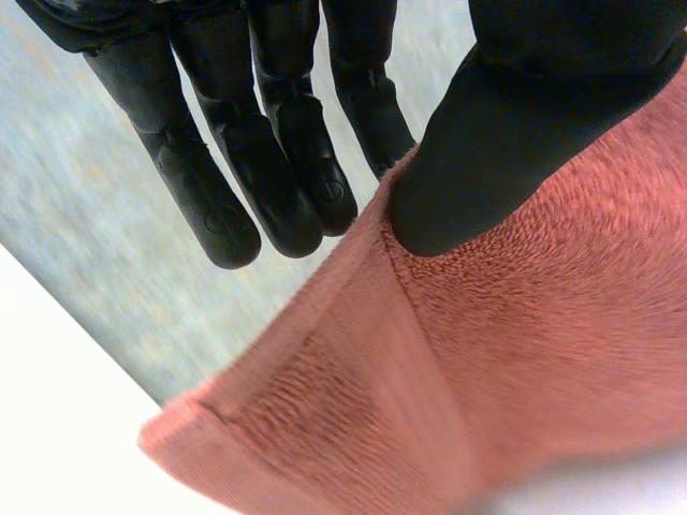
estimated depth of point (179, 233) = 69.0 cm
distance from camera to point (191, 313) = 71.6 cm
point (283, 283) observed depth = 74.7 cm
point (235, 326) range from camera = 73.9 cm
viewer distance to point (125, 410) = 62.1 cm
